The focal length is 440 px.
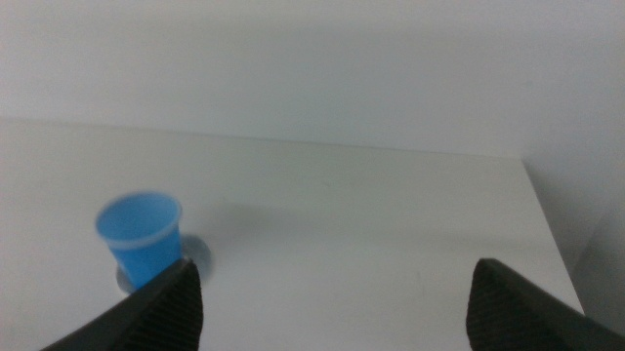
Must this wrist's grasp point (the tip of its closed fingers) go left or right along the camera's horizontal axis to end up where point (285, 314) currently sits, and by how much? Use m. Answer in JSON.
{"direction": "left", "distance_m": 0.026}

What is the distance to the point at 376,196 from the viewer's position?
1.749 feet

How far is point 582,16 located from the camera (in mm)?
486

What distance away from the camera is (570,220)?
65.9 centimetres

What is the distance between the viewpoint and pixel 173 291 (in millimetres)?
98

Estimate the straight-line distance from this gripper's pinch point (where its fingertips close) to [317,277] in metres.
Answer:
0.319

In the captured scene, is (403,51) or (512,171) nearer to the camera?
(403,51)

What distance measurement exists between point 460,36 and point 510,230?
22.9cm

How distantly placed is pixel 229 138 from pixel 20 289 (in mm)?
320

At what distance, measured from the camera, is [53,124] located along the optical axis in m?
0.673

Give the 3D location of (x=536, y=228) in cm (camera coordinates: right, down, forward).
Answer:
(25.6, 5.6, 49.2)

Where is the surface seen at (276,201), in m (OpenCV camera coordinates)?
(-0.035, 0.028, 0.525)

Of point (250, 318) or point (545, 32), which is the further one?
point (545, 32)

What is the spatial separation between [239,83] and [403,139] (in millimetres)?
237

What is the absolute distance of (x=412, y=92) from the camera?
0.566 meters

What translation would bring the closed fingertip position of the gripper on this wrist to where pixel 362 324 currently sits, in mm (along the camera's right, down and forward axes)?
(43, 97, 271)

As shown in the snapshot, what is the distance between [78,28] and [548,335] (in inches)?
25.10

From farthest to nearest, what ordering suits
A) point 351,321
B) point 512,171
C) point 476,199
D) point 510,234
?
point 512,171, point 476,199, point 510,234, point 351,321

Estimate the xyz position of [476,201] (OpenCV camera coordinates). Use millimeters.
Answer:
(203, 28, 529)

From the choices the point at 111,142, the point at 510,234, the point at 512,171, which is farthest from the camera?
the point at 111,142

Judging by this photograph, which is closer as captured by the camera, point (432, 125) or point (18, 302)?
point (18, 302)

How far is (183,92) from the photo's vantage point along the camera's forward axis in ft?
2.007

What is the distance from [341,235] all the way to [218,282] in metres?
0.139

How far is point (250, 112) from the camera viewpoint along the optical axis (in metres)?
0.618

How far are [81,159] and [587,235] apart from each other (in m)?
0.743

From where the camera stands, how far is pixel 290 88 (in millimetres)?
585

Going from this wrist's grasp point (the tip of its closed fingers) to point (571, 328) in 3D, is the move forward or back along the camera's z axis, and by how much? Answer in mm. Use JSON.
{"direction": "back", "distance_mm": 38}
